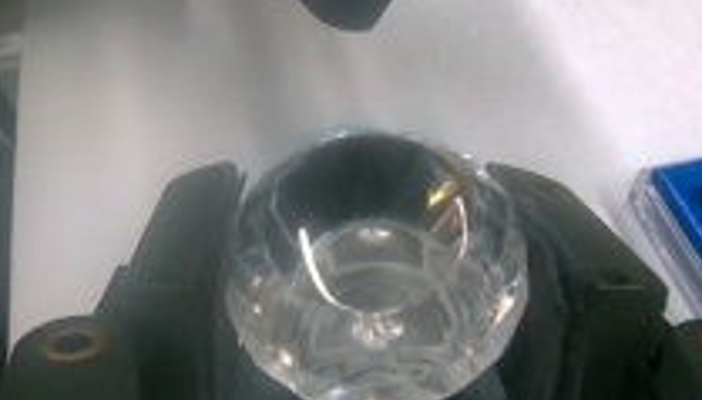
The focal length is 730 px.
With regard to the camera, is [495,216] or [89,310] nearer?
[495,216]

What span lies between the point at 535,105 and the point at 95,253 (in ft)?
0.486

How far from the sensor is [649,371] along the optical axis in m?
0.070

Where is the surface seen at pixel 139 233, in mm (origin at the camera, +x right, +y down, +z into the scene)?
(-64, 10, 215)

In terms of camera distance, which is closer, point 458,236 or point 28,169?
point 458,236

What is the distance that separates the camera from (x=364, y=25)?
16.5 cm

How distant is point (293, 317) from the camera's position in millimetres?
68

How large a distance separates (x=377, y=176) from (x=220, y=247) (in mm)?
17

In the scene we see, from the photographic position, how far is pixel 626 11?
0.274 metres

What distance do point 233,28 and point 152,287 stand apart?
8.55 inches

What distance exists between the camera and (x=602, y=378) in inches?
2.80

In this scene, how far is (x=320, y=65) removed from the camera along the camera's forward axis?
0.258 metres

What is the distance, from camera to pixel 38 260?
0.210m

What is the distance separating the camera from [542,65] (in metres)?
0.257

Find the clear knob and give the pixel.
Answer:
(374, 263)

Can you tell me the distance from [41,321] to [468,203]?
0.163m

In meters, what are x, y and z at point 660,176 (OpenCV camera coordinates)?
(0.085, -0.006, 0.208)

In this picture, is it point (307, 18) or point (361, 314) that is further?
point (307, 18)
